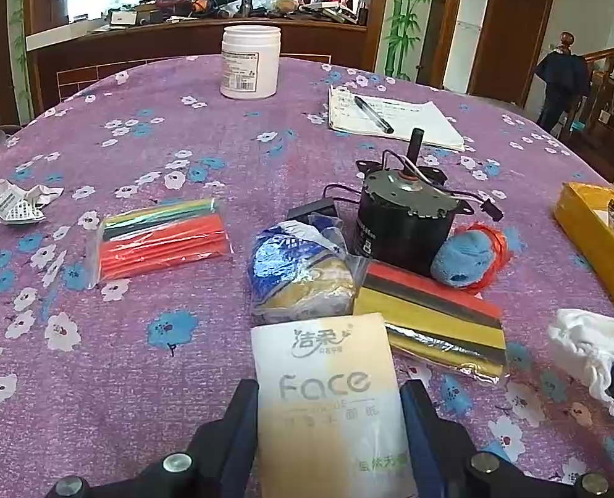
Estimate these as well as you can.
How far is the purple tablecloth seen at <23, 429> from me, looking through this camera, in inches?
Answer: 5.0 inches
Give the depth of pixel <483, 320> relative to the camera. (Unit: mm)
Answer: 182 millimetres
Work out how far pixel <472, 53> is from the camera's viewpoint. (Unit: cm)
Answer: 409.6 centimetres
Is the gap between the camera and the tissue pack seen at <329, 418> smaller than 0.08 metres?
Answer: no
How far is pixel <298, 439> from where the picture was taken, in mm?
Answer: 100 millimetres
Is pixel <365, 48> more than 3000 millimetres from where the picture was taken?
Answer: no
